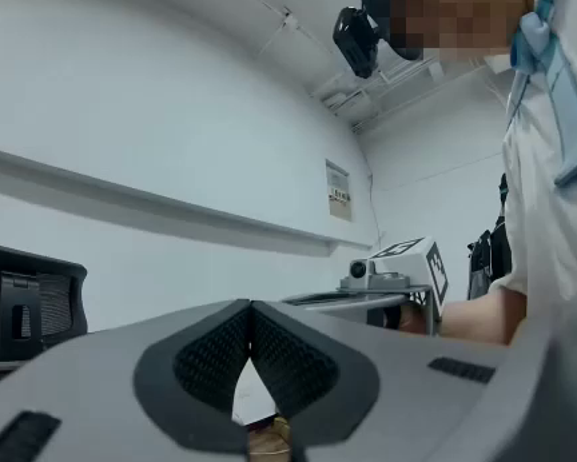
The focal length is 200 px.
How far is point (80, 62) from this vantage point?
0.469m

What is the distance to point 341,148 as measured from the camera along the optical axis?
198.5cm

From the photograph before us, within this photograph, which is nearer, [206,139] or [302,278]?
[206,139]

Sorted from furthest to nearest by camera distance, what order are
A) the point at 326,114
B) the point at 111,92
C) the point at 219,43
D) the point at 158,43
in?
1. the point at 326,114
2. the point at 219,43
3. the point at 158,43
4. the point at 111,92

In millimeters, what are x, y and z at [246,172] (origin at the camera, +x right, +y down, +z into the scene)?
(-244, -344, 1140)

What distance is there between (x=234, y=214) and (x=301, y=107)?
126.5cm

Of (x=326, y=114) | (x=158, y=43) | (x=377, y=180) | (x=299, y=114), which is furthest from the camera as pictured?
(x=377, y=180)

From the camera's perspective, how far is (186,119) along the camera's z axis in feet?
2.956

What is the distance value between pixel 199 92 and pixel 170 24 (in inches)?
27.52

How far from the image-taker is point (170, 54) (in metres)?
0.838

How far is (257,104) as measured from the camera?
1.276 metres

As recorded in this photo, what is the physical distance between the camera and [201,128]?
37.81 inches

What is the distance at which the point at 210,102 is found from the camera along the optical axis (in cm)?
101.5

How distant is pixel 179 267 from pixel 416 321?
1038 millimetres

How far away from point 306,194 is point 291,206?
0.197 m

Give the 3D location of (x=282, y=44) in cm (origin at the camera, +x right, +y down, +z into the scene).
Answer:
(2.0, -157.1, 130.8)

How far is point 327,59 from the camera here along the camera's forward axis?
1.470 meters

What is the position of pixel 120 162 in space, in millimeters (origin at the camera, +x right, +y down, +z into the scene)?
(-731, -293, 664)

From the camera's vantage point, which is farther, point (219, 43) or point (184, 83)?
point (219, 43)

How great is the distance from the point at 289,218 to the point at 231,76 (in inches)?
43.34

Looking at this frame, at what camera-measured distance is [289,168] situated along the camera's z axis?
4.588ft

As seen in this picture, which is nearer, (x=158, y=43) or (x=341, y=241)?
(x=158, y=43)

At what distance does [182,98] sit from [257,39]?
1.024 m
